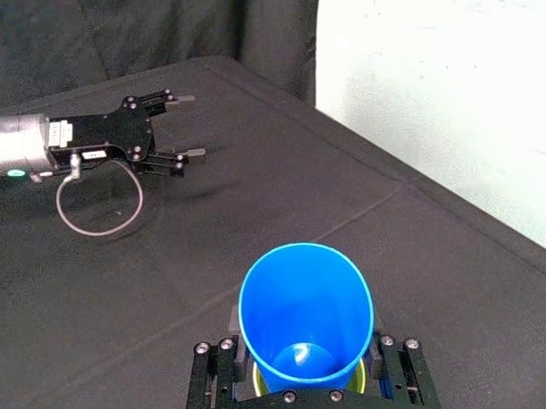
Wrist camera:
(1) Could you estimate how far the surface at (113, 145) is from the camera?
Solution: The photo places the surface at (113, 145) at a depth of 355 mm.
(2) In this image, is the surface at (144, 362) over 150 mm away from the camera?
Solution: Yes
(3) What's the camera depth reading for the surface at (116, 278)?
Solution: From the viewpoint of this photo, the surface at (116, 278) is 366 mm away.
